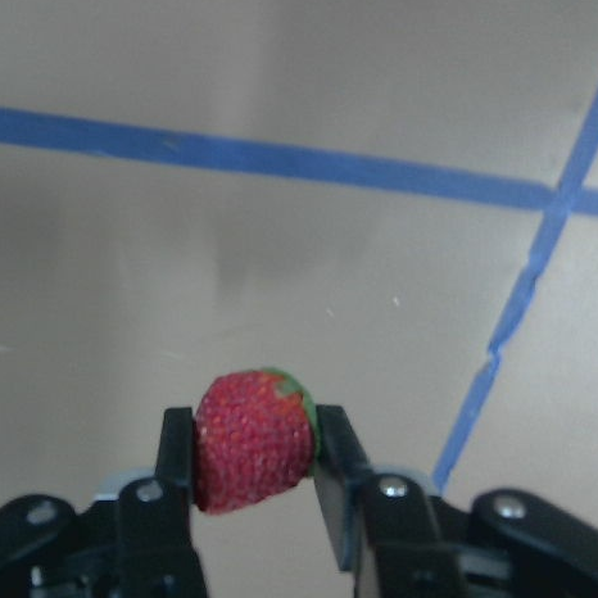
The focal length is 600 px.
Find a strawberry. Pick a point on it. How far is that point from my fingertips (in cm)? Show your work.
Where the fingertips would meet: pixel (255, 443), depth ≈ 15.9 cm
Strawberry: pixel (257, 429), depth ≈ 13.4 cm
Ahead = object depth - fingertip depth = 13.4 - 15.9 = -2.5 cm
Right of the fingertips ≈ -0.1 cm
Down from the fingertips ≈ -0.9 cm
Distance = √(ahead² + right² + down²) = √((-2.5)² + (-0.1)² + (-0.9)²) = 2.7 cm
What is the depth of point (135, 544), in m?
0.09
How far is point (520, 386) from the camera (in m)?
0.22
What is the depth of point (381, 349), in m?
0.20
